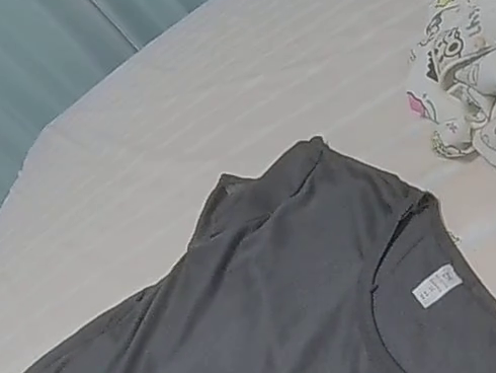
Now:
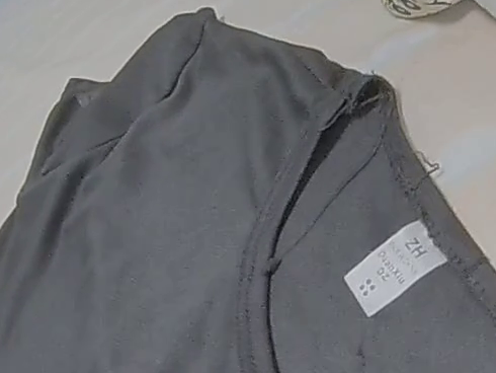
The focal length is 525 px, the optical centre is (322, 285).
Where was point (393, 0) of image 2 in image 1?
[437, 148]
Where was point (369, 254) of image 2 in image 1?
[424, 280]
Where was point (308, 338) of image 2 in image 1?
[394, 320]
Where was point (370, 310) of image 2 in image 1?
[425, 305]
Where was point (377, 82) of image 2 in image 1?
[428, 195]
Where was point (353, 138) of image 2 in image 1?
[416, 223]
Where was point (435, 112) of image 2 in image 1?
[458, 210]
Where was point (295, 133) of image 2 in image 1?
[383, 220]
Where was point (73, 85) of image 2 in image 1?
[223, 179]
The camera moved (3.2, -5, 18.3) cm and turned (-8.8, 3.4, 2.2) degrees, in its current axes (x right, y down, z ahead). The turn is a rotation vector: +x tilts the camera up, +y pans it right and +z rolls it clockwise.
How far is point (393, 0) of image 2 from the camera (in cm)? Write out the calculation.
In image 1: (437, 148)
Lens distortion: too large to triangulate
Depth ≈ 21.6 cm
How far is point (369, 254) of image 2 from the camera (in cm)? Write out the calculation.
In image 1: (424, 280)
Lens distortion: small
Without the rotation = (424, 280) rotated by (8.8, -3.4, -2.2) degrees = (391, 196)
Shift in y = 196 − 254 = -58 px
Pixels from centre = 196 − 285 = -89 px
Depth = (focal length × move down − pixels from centre × move ahead) ÷ shift = (525 × (-5) − (-89) × 18.3) ÷ (-58) = (-2625 − (-1628.7)) ÷ (-58) = -996.3 ÷ (-58) = 17.2 cm
